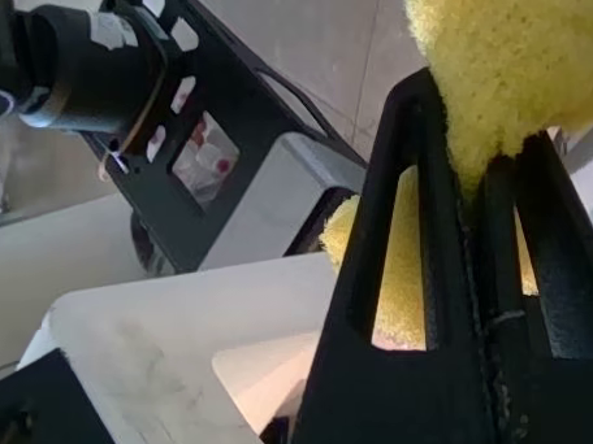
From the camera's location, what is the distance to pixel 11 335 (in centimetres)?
178.9

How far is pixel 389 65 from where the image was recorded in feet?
5.50

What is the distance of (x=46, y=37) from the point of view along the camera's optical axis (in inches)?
21.95

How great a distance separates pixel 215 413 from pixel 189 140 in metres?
0.32

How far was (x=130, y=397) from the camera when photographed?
0.972ft

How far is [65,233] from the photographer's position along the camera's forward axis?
2.23 m

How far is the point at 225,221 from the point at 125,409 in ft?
0.94

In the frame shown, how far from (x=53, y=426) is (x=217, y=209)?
305 millimetres

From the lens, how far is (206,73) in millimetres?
595

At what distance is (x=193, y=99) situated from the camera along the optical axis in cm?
60.1

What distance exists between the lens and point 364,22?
5.644ft

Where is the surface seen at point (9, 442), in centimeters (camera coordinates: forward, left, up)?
(29.6, 9.4, -7.2)

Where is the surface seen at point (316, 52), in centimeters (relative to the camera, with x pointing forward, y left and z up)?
(185.8, -4.5, 38.2)

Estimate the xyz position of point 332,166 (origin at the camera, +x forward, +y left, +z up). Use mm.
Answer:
(522, -23, 35)

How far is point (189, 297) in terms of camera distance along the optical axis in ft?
1.14
